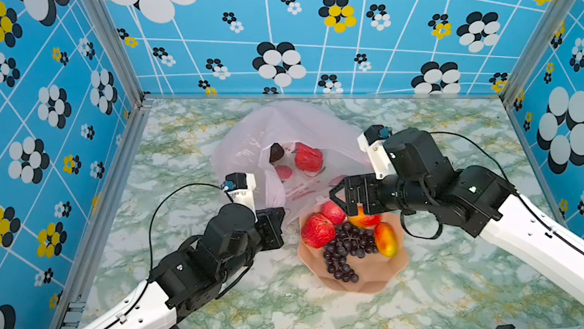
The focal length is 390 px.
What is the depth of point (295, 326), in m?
0.81
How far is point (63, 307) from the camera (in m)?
0.88
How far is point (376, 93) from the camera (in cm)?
127.6
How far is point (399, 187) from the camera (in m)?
0.61
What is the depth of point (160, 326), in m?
0.51
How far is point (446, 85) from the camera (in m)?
1.25
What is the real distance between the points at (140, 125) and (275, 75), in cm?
44.5
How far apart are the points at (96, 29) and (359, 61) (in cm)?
74.2
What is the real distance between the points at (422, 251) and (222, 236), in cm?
55.7
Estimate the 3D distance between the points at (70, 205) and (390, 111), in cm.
90.9
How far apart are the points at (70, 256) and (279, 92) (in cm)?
73.0
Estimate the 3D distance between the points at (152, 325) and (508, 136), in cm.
104.1
